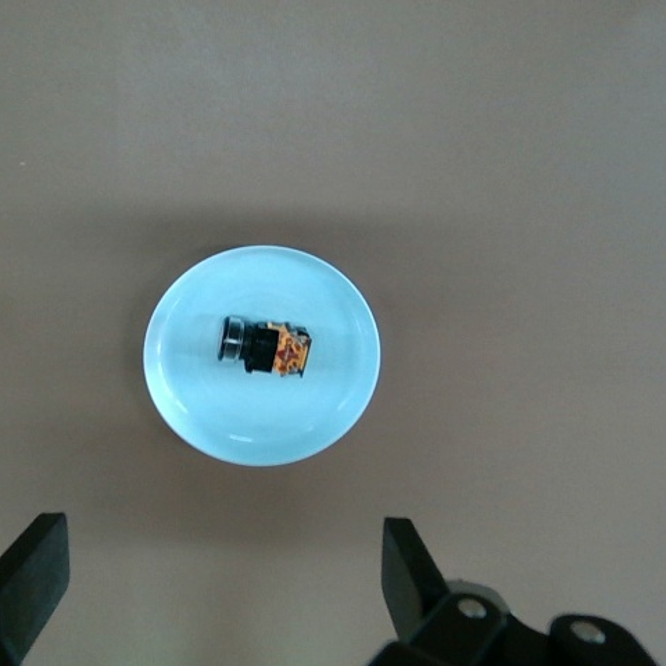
Measured from the fingertips, the orange switch located at [267, 346] is 9.5 inches away.
The forward distance from the fingertips along the tool axis to the blue plate located at [262, 416] is 11.3 inches.
Relative to the end effector, the blue plate located at [262, 416] falls on the right.
